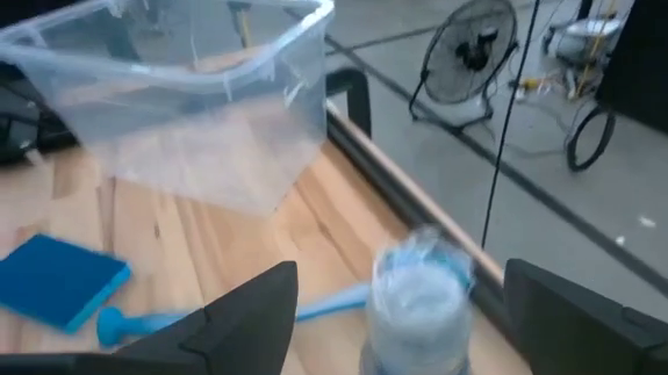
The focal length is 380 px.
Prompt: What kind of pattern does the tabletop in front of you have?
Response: Wood grain

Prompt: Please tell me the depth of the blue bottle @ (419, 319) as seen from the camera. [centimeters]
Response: 9.8 cm

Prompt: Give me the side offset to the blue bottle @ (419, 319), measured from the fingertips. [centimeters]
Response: right 0.3 cm

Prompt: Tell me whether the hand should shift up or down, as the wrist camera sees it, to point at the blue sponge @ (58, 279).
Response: down

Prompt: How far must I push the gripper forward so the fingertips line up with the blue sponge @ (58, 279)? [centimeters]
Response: 16.6 cm

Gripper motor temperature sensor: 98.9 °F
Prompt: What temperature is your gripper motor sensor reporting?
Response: 98.9 °F

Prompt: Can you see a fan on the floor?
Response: Yes, there is a fan standing on the floor in the background.

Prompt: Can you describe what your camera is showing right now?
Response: A wooden table holds a clear plastic bin, a flat blue block, a long blue item and a whitish bottle-like object near your gripper, with a fan and cables on the grey floor beyond.

